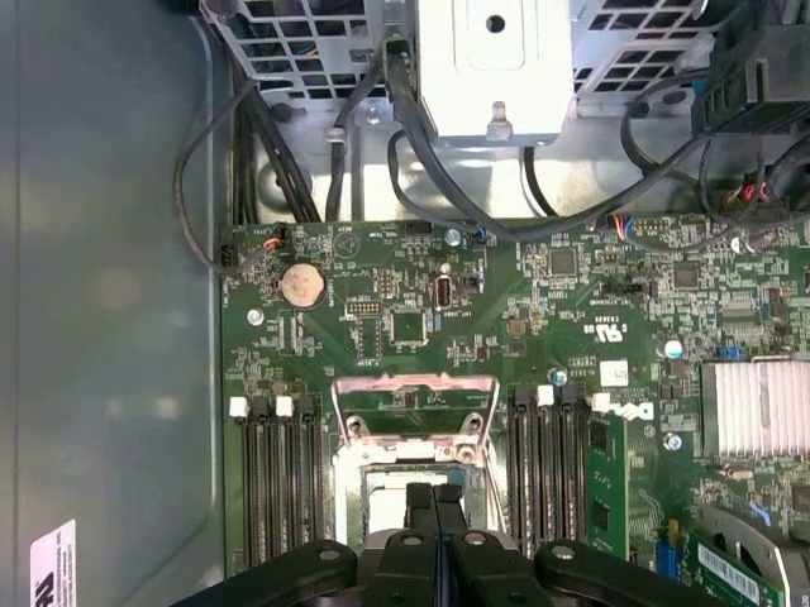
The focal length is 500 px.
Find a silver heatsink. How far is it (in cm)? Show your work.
Position in the image: (754, 401)
Edge pixels: (755, 362), (755, 455)
Size in pixels = 455 - 362 = 93 px
True size ≈ 4.2 cm
Depth = focal length * true size / size in pixels = 500 * 4.2 / 93 = 22.6 cm
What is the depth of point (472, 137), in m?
0.159
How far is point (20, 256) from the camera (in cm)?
11.5
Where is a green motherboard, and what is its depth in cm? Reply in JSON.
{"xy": [552, 376], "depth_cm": 23.4}
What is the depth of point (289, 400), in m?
0.219
